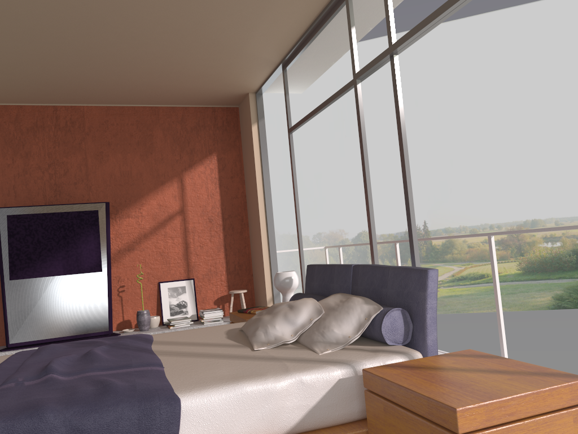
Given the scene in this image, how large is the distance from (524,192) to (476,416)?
21.3 meters

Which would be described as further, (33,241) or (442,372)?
(33,241)

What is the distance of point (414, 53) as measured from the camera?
73.7 feet

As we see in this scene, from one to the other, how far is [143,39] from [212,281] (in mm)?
3251

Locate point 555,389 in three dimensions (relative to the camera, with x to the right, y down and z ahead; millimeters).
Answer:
(890, 575, 1675)

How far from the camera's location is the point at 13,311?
5.51 m

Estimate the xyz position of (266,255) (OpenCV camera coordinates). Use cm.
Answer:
(-29, 49, 638)

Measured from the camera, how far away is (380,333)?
2.52 metres

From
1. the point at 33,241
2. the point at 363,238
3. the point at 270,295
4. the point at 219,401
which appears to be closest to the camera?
the point at 219,401

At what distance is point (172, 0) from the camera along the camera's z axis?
402 centimetres

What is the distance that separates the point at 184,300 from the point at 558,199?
1857 cm

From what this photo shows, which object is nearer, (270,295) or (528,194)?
(270,295)

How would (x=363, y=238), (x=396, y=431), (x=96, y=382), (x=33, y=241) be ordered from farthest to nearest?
1. (x=363, y=238)
2. (x=33, y=241)
3. (x=96, y=382)
4. (x=396, y=431)

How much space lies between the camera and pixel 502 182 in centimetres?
2105

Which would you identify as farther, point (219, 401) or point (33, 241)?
point (33, 241)

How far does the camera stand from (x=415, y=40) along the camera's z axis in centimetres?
327

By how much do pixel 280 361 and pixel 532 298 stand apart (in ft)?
68.6

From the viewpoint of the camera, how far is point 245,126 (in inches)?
267

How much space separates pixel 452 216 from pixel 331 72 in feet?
28.7

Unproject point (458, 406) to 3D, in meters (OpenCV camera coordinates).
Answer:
(0.53, 0.59, 1.57)

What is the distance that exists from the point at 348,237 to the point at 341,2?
19434 millimetres

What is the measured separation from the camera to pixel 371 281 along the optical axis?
3.02 meters

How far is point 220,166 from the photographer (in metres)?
6.89
